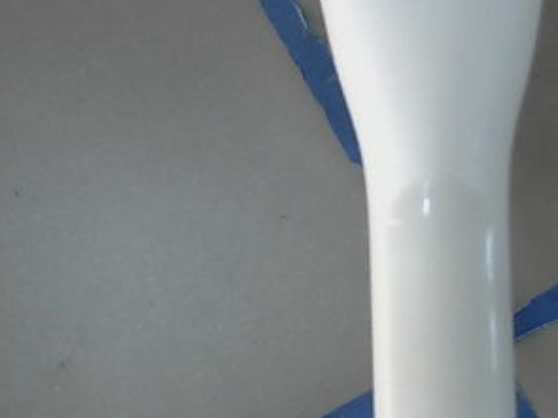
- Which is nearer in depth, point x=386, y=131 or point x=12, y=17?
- Point x=386, y=131.
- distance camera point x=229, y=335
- 25.8 centimetres.
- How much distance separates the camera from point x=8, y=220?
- 25.4 centimetres.
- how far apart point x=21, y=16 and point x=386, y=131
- 13.2 centimetres.
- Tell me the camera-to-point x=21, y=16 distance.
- 24.0 centimetres.
